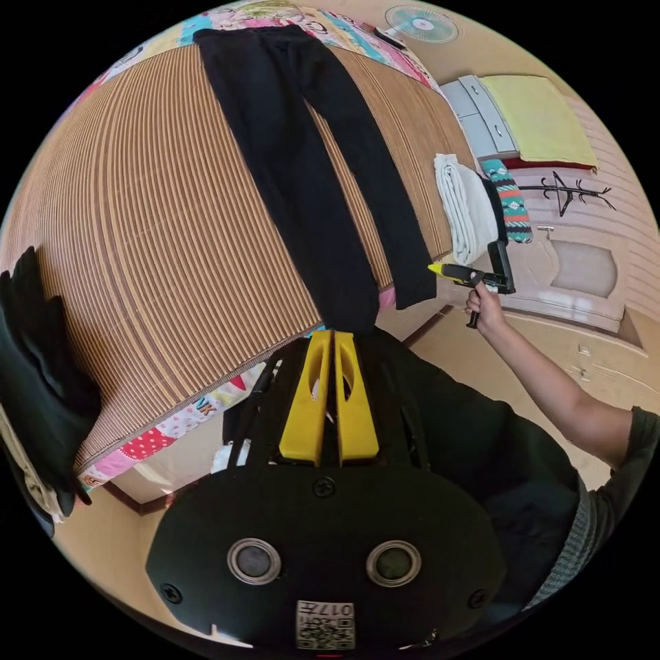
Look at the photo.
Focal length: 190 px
1. How far is the point at (480, 375) from where the picture was taken?
1) 74.5cm
2) 106.3cm
2) 106.3cm
2. Compared with the point at (497, 386), is the point at (250, 287) farther from the camera?
1) No
2) Yes
1) No
3. distance camera the point at (346, 271)
1) 56.1cm
2) 174.6cm
3) 99.0cm
4) 31.8cm
4) 31.8cm
4. From where this photo was taken, how far away is the point at (173, 337)?
1) 11.5cm
2) 20.5cm
3) 3.6cm
4) 6.5cm
2) 20.5cm
5. What's the depth of the point at (383, 183) in this frame?
1) 17.6cm
2) 32.5cm
3) 9.6cm
2) 32.5cm
6. What's the distance from my viewpoint to the point at (369, 244)?
1) 33.7cm
2) 18.5cm
3) 5.6cm
4) 10.2cm
1) 33.7cm
